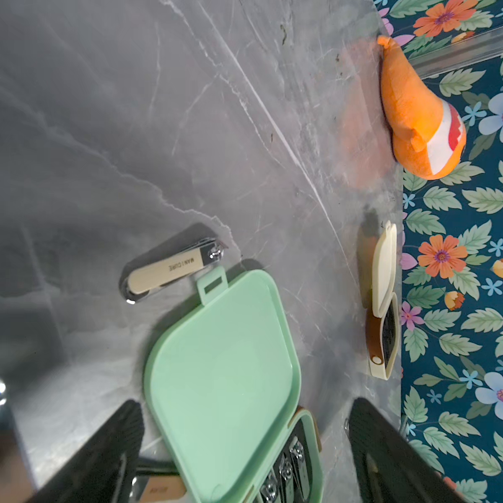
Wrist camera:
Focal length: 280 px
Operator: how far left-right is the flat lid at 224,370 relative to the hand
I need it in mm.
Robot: 17 mm left.
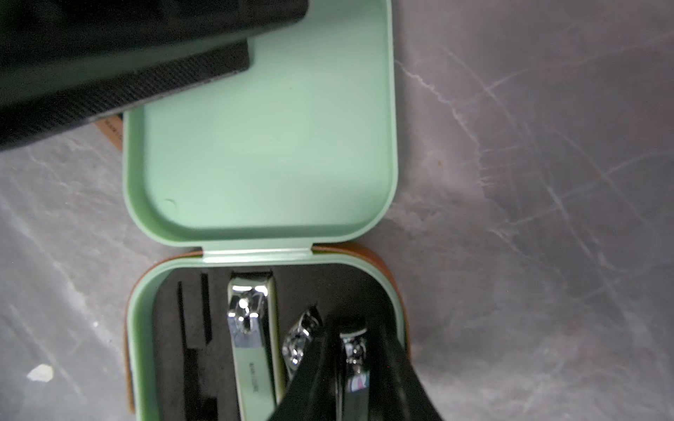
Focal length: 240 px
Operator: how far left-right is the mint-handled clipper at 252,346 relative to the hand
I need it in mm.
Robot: 38 mm left.
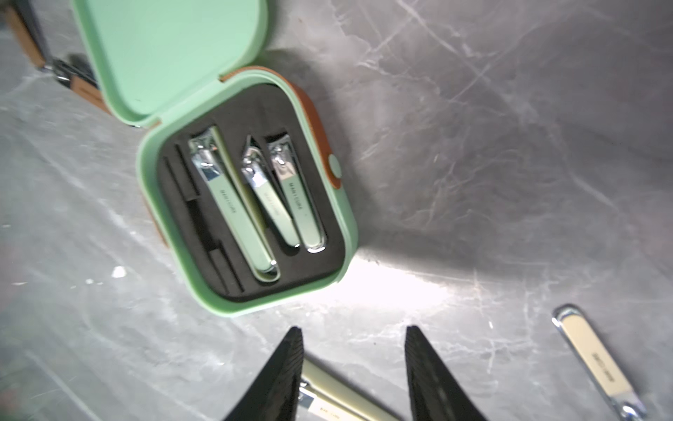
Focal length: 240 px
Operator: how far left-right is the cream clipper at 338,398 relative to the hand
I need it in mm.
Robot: 3 mm left.
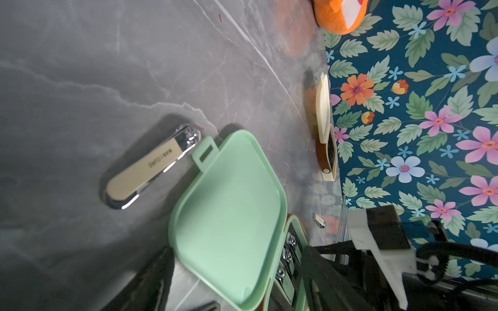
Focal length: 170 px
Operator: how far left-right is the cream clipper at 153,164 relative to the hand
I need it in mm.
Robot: 45 mm left.
